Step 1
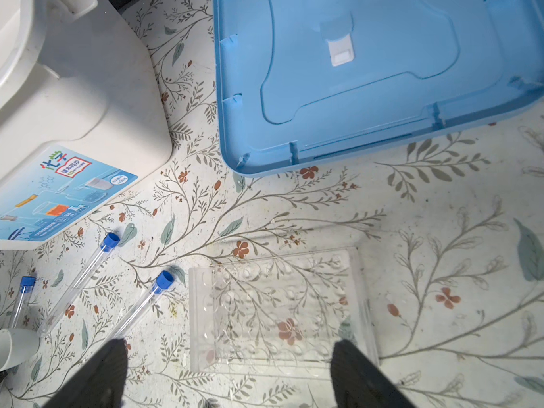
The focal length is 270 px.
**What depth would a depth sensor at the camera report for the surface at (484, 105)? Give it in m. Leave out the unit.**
0.209

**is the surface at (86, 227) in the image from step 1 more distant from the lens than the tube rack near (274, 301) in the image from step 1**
yes

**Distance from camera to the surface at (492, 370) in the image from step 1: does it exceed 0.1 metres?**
yes

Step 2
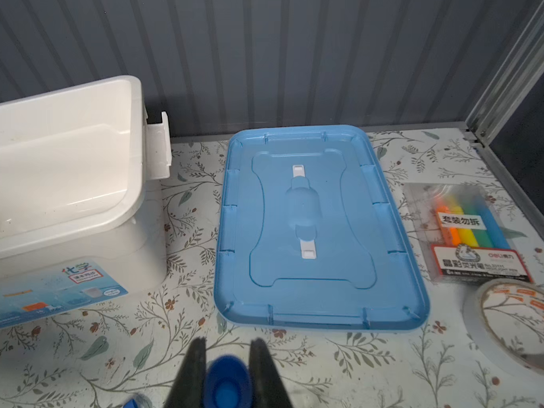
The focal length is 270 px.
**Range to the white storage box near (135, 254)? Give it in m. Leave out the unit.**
0.257

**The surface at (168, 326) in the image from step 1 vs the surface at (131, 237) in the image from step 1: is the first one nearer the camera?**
yes

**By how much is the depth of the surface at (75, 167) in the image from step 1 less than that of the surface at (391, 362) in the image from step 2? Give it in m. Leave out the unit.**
0.074

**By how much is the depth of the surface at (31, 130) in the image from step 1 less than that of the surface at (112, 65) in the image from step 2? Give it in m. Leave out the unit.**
0.261

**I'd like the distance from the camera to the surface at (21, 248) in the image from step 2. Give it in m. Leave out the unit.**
0.177

